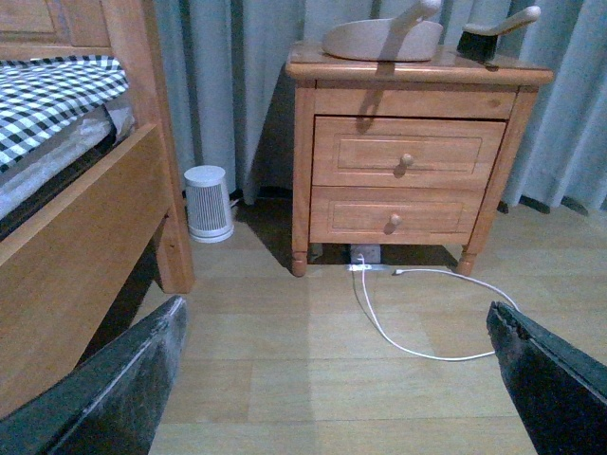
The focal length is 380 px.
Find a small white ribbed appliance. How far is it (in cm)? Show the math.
Location: (210, 213)
Opposite edges: (202, 166), (213, 241)
Span in the image = sqrt((213 - 202)^2 + (241 - 166)^2) = 76 px
Real span ≈ 20.2 cm
Distance from the camera = focal length * real span / span in the image = 380 * 20.2 / 76 = 101.0 cm
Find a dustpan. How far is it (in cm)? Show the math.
Location: (403, 38)
Opposite edges: (330, 30), (441, 30)
Span in the image = 441 - 330 = 111 px
Real span ≈ 20.7 cm
Distance from the camera = focal length * real span / span in the image = 380 * 20.7 / 111 = 70.9 cm
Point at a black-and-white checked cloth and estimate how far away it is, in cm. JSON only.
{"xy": [45, 92], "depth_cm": 44.5}
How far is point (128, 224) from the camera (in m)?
0.538
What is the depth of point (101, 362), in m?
0.075
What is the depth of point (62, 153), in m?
0.445
